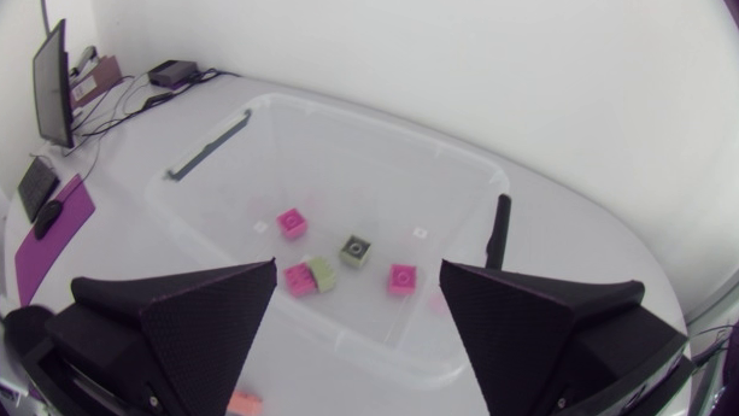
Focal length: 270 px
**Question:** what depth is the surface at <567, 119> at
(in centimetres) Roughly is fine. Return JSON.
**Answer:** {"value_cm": 41}

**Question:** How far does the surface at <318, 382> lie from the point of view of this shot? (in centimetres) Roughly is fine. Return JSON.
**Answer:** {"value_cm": 25}

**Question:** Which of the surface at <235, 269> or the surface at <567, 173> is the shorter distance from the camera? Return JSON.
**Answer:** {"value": "surface at <235, 269>"}

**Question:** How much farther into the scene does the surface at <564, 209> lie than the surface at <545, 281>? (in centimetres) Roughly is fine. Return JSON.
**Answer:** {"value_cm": 38}

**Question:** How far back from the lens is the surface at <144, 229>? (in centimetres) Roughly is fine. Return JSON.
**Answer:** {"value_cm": 35}

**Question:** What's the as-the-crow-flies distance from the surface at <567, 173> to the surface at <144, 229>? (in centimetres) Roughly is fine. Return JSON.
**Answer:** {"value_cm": 82}

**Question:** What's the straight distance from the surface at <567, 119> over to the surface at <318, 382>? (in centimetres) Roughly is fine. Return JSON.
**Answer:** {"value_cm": 58}

